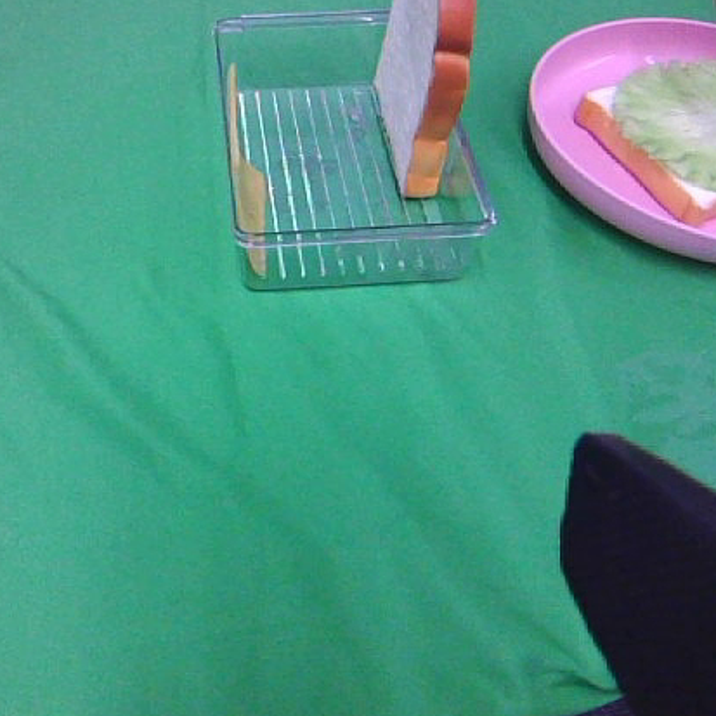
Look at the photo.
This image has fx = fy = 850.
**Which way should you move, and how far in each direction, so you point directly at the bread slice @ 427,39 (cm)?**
10 right; 3 up

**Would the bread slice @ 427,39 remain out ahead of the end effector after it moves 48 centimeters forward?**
No.

